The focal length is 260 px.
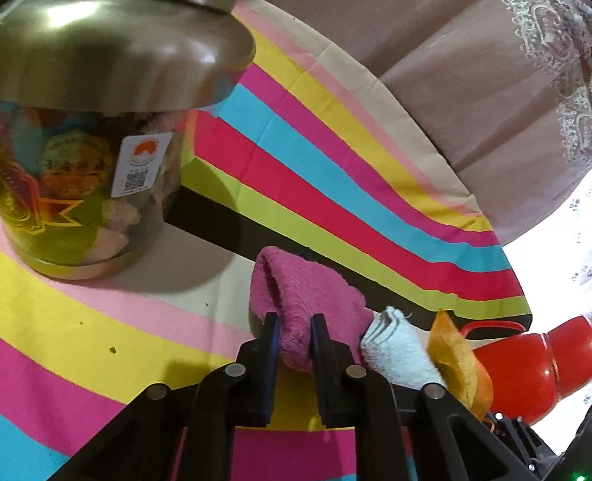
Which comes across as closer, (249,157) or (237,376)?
(237,376)

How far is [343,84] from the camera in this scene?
345 millimetres

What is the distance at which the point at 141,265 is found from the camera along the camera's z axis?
0.477 feet

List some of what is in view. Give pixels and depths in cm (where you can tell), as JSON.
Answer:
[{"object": "metal lid", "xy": [118, 52]}, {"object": "brownish curtain", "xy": [445, 66], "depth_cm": 30.9}, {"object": "pink knitted cloth", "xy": [306, 285]}, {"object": "striped sheet", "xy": [340, 163], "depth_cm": 38.5}, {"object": "folded light blue cloth", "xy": [399, 352]}]

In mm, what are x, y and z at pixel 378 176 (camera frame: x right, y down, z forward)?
(145, -113, 432)

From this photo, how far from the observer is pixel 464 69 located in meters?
0.30

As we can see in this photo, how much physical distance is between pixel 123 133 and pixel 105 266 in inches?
3.48

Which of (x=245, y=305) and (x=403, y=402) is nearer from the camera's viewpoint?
(x=403, y=402)

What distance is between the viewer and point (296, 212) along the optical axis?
0.945ft

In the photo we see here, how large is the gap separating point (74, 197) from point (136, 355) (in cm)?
9.2

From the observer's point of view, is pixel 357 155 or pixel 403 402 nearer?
pixel 403 402

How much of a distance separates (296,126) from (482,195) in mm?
484

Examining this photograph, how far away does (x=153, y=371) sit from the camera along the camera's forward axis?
115 millimetres

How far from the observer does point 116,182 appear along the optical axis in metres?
0.07

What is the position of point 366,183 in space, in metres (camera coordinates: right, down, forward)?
(0.118, -0.097, 0.420)

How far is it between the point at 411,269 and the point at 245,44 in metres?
0.42

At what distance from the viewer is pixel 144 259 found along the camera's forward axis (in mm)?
149

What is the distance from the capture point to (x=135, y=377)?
0.11 metres
